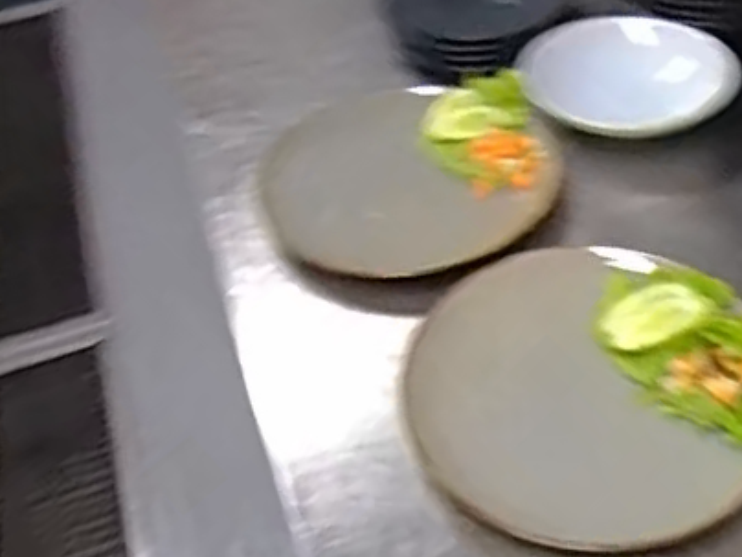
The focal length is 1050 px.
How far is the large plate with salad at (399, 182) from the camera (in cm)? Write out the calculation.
Edges: (264, 218), (558, 145)
True size ≈ 26.9 cm
Size in the image = √((558 - 264)² + (218 - 145)²) = 303 px
Distance = focal length · true size / size in the image = 1050 · 26.9 / 303 = 93.2 cm
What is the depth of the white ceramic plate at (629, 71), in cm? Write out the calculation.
Edges: (517, 73), (741, 73)
True size ≈ 21.8 cm
Size in the image = 741 - 517 = 224 px
Distance = focal length · true size / size in the image = 1050 · 21.8 / 224 = 102.2 cm
